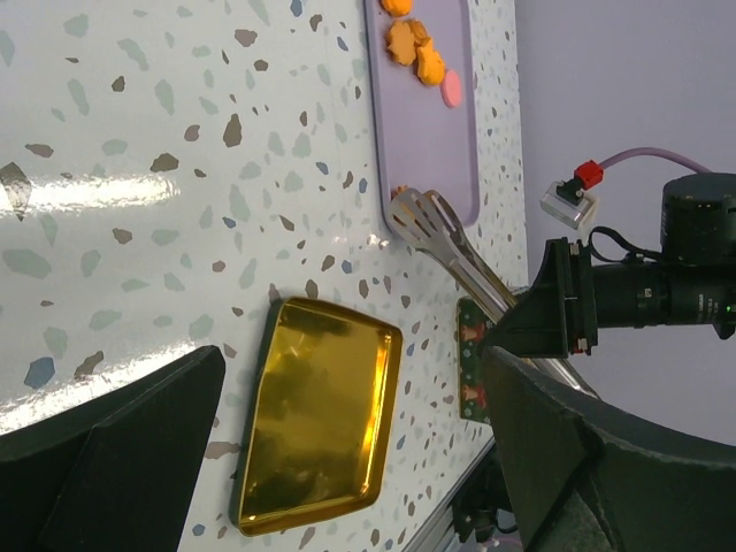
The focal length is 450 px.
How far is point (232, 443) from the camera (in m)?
0.318
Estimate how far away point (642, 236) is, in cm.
74.8
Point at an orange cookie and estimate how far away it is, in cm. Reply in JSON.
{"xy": [399, 37], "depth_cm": 44.8}
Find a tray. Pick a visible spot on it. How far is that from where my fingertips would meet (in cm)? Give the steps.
Where the fingertips would meet: at (350, 353), depth ~ 14.8 cm
Tray: at (317, 428), depth ~ 38.7 cm
Ahead = object depth - fingertip depth = 38.7 - 14.8 = 23.9 cm
Right of the fingertips ~ -4.2 cm
Down from the fingertips ~ 10.4 cm
Straight-line distance = sqrt(ahead**2 + right**2 + down**2) = sqrt(23.9**2 + (-4.2)**2 + 10.4**2) = 26.4 cm
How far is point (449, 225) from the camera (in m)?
0.436
